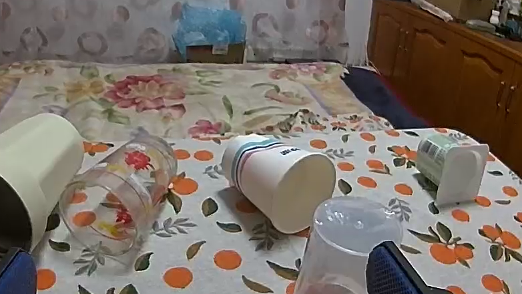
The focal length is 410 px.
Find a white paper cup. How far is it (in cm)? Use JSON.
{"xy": [281, 177], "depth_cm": 30.2}
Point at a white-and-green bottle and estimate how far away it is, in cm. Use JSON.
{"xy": [454, 162], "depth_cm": 34.8}
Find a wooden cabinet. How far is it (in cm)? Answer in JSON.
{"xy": [503, 79], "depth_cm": 128.1}
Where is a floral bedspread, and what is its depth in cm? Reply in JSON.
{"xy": [176, 95], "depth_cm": 130.7}
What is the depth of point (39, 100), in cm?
119.0
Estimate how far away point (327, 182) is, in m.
0.330
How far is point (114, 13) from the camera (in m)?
2.111
